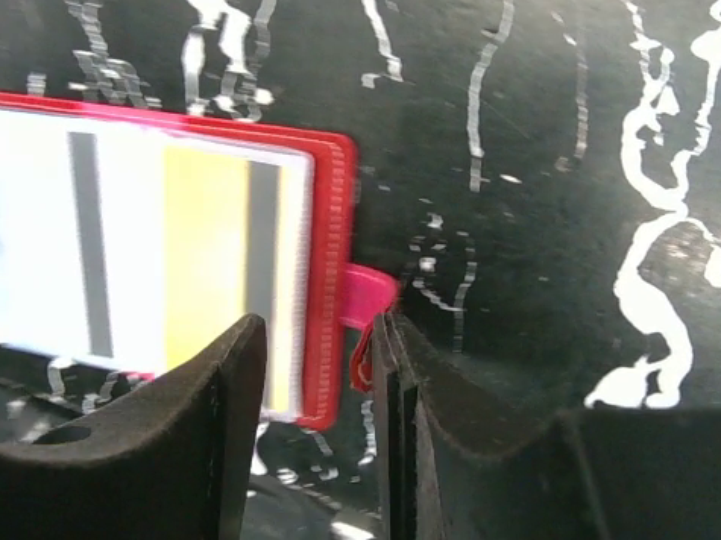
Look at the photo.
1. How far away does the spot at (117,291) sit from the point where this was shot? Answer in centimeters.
Close to 21.5 cm.
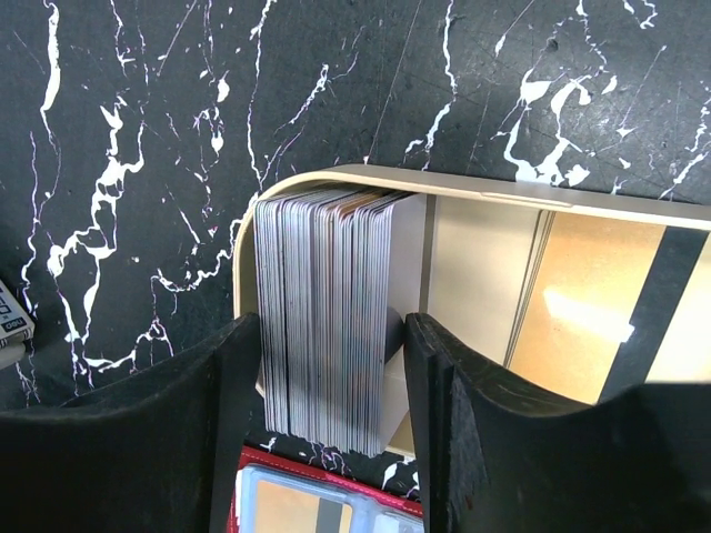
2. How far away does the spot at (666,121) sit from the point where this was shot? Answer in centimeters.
Close to 14.4 cm.
